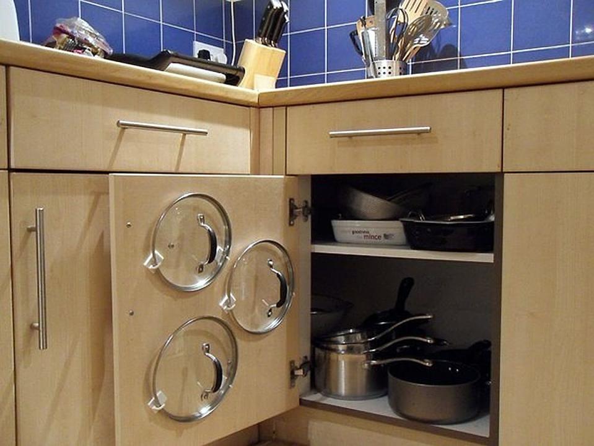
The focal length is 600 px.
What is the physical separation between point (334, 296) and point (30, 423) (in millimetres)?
1004

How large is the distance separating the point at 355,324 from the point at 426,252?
59 centimetres

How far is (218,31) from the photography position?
1916mm

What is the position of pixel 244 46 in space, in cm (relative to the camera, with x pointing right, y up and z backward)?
(-14, 48, -165)

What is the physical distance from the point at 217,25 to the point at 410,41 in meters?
0.68

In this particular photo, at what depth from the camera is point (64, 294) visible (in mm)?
989

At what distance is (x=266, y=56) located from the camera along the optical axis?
1636 mm

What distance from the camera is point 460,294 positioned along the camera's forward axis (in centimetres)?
160

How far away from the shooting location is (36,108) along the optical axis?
3.06ft

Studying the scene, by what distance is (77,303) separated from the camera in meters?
1.01

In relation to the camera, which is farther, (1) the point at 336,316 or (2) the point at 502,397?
(1) the point at 336,316

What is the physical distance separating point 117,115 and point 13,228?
0.87 feet

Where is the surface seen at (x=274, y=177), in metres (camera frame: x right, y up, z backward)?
(-0.05, 0.09, -1.26)

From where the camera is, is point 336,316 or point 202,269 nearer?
point 202,269

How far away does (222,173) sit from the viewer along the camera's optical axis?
1.26m

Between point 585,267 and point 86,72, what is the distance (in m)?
0.90

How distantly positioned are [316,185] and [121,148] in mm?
685

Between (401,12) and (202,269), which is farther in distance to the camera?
(401,12)

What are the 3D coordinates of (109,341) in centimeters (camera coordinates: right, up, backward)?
(-33, -21, -106)

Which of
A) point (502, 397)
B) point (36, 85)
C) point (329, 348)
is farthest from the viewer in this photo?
point (329, 348)

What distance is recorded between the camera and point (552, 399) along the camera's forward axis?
41.8 inches

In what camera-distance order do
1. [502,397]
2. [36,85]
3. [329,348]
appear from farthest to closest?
[329,348]
[502,397]
[36,85]

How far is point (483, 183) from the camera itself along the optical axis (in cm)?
158
